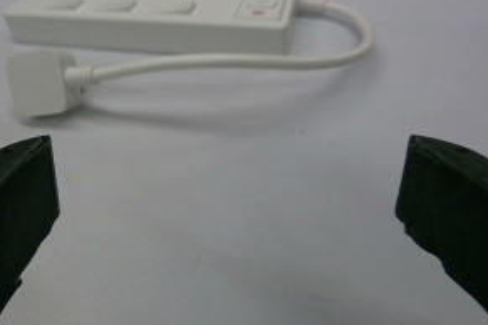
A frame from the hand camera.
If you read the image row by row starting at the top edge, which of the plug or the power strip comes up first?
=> the power strip
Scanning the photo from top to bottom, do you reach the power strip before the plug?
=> yes
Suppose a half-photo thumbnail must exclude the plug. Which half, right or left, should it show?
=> right
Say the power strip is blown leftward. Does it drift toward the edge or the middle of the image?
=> the edge
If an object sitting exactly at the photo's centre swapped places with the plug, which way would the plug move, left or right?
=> right
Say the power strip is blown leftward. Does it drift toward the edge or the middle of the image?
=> the edge
